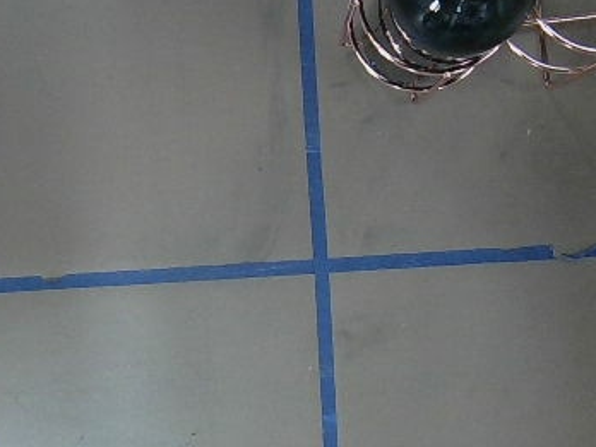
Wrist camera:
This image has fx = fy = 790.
The spot at [511, 202] sits 53.3 centimetres from the camera.
From the look of it, the spot at [293, 221] is 53.3 centimetres from the camera.
The camera depth at the spot at [132, 317] is 53.3 centimetres.
Looking through the camera, the spot at [144, 23] is about 53.2 centimetres away.
Measured from the camera, the spot at [124, 218] is 53.3 centimetres away.
The camera is separated from the spot at [524, 77] by 53.3 centimetres.
From the lens, the spot at [547, 317] is about 53.4 centimetres away.
distance from the spot at [144, 23] to the spot at [547, 317] is roughly 33.4 centimetres
